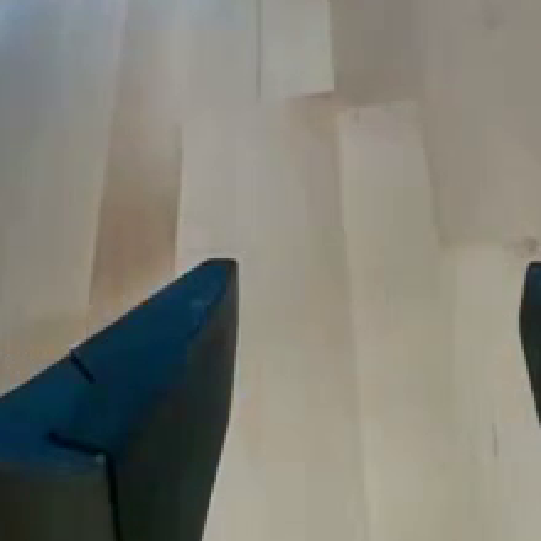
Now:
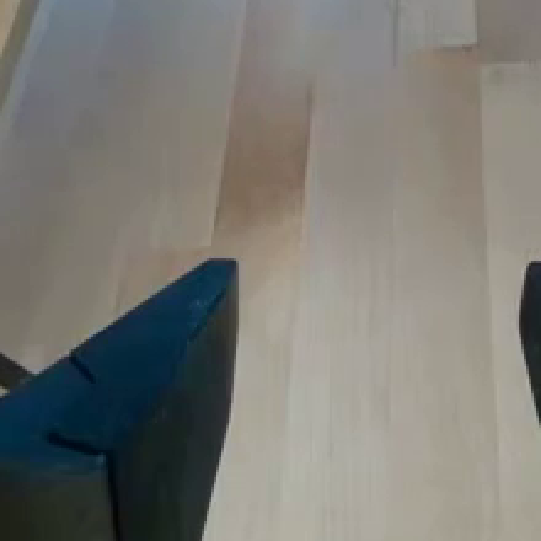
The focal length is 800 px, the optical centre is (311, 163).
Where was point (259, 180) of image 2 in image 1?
[132, 241]
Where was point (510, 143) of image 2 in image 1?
[368, 184]
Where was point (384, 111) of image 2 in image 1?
[250, 163]
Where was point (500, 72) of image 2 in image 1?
[357, 116]
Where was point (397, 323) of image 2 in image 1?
[267, 369]
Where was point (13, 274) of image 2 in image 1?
out of view
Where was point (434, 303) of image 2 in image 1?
[301, 346]
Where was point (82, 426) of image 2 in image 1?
on the gripper
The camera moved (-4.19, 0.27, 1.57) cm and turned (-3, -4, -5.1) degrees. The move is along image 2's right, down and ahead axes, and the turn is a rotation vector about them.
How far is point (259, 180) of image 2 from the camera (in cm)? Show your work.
In image 1: (132, 241)
Lens distortion: small
With the camera's turn undone = (132, 241) rotated by (3, 4, 5.1) degrees = (186, 185)
Parallax in x = 186 - 259 = -73 px
Pixels from centre = 186 - 311 = -125 px
Depth = (focal length * move right - pixels from centre * move ahead) / parallax = (800 * (-4.19) - (-125) * 1.57) / (-73) = (-3352 - (-196.25)) / (-73) = -3155.75 / (-73) = 43.2 cm
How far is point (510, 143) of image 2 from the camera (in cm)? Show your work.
In image 1: (368, 184)
Lens distortion: small
With the camera's turn undone = (368, 184) rotated by (3, 4, 5.1) degrees = (424, 150)
Parallax in x = 424 - 510 = -86 px
Pixels from centre = 424 - 311 = 113 px
Depth = (focal length * move right - pixels from centre * move ahead) / parallax = (800 * (-4.19) - 113 * 1.57) / (-86) = (-3352 - 177.41) / (-86) = -3529.41 / (-86) = 41.0 cm
